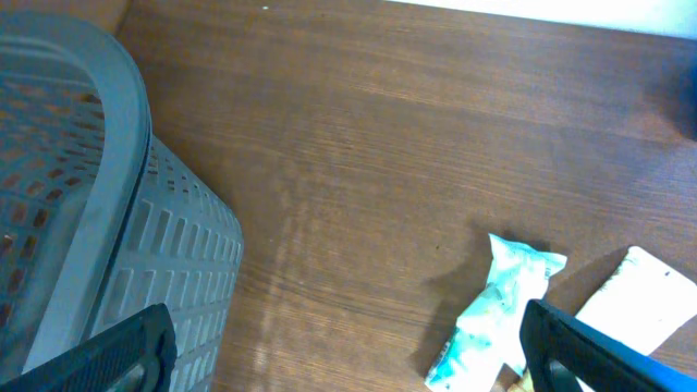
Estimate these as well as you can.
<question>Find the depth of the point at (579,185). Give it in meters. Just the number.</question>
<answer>0.412</answer>
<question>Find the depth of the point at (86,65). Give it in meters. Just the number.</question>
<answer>0.169</answer>
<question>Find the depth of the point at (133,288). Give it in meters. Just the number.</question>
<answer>0.193</answer>
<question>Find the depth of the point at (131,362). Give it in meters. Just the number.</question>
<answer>0.078</answer>
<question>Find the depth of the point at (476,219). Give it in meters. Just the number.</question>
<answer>0.412</answer>
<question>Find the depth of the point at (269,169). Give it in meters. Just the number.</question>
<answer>0.448</answer>
